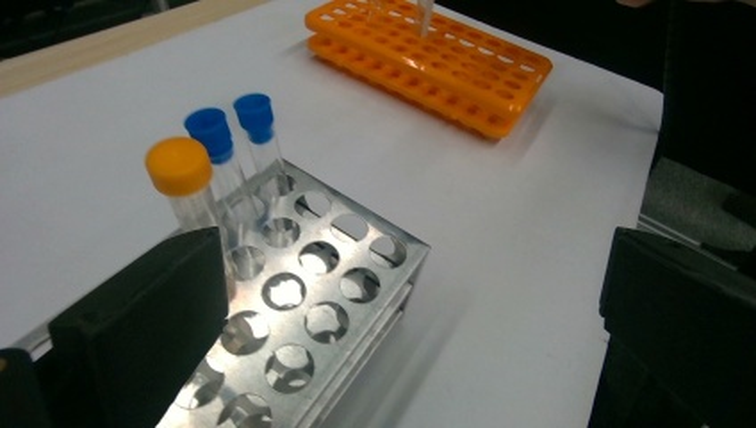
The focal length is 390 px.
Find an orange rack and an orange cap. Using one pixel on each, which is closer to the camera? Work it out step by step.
Orange rack: pixel (460, 72), depth: about 36.6 cm
Orange cap: pixel (177, 161), depth: about 13.6 cm
Comparison: 13.6 < 36.6
Closer to the camera: orange cap
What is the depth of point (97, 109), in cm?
33.3
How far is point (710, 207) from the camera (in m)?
1.360
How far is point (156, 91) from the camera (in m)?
0.359
